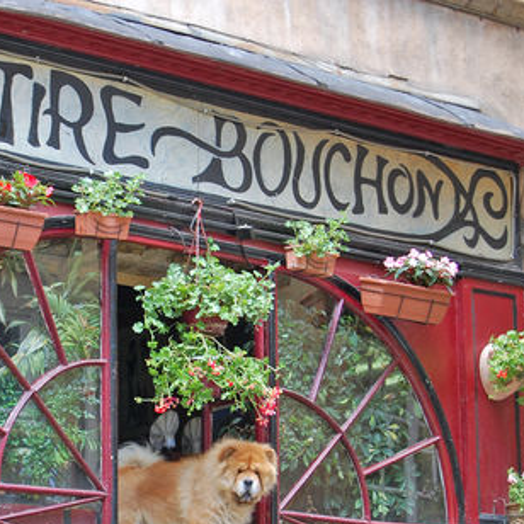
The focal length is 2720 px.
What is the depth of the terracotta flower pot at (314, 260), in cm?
1471.0
